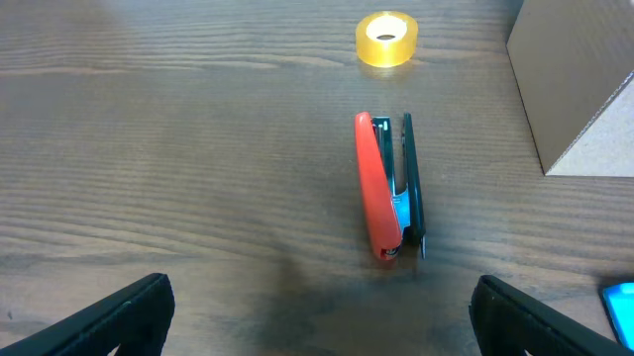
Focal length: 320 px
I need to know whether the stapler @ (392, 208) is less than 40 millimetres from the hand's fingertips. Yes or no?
No

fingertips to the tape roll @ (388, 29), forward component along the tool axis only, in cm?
23.5

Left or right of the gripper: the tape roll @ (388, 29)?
right

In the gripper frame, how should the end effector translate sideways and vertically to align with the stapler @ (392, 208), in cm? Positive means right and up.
(4.2, -2.2)

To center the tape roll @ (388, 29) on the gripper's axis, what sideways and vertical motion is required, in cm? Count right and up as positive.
(6.0, 6.7)

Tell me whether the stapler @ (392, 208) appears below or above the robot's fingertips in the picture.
Above

